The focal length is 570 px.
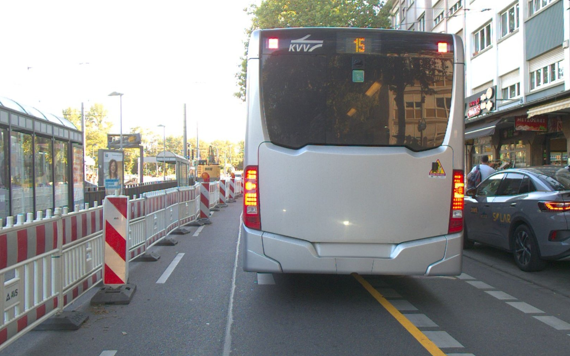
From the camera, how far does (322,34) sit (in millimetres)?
6224

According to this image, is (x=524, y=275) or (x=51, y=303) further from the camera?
(x=524, y=275)

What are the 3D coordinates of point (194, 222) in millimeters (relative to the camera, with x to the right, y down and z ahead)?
(-2589, 1210, 16462)

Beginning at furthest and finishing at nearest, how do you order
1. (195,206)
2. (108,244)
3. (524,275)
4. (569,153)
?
1. (569,153)
2. (195,206)
3. (524,275)
4. (108,244)

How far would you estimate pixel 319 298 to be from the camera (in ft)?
20.7

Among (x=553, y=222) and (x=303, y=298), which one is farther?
(x=553, y=222)

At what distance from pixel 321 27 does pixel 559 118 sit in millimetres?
16946

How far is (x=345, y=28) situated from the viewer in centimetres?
633

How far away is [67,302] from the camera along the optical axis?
6112 millimetres

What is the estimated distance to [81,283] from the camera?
6637mm

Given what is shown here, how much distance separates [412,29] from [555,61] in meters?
16.7

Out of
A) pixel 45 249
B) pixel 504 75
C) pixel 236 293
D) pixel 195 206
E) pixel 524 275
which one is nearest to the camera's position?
pixel 45 249

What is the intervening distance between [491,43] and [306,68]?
23.7m

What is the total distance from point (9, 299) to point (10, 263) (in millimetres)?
267

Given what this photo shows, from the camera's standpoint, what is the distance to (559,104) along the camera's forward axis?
1613 centimetres

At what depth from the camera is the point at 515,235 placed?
30.9ft

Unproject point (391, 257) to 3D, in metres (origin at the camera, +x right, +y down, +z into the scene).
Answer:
(1.18, 0.84, 6.30)

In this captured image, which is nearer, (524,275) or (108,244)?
(108,244)

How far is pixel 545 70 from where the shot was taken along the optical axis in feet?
70.9

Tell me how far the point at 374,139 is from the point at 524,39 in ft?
62.6

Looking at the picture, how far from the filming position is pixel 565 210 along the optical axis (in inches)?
327

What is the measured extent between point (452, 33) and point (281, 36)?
1.93 metres

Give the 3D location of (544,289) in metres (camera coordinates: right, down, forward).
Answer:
(3.57, 1.46, 7.77)
